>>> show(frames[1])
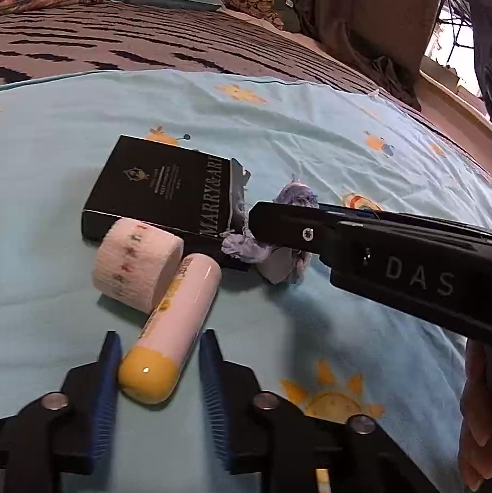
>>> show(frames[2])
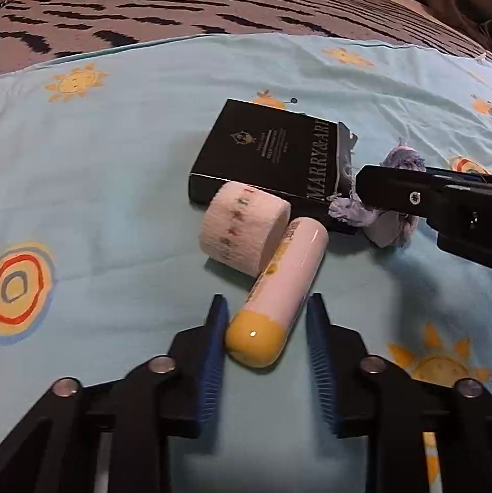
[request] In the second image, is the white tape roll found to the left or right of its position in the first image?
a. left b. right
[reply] b
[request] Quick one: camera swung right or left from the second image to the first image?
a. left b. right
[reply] b
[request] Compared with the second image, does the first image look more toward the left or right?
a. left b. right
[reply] b
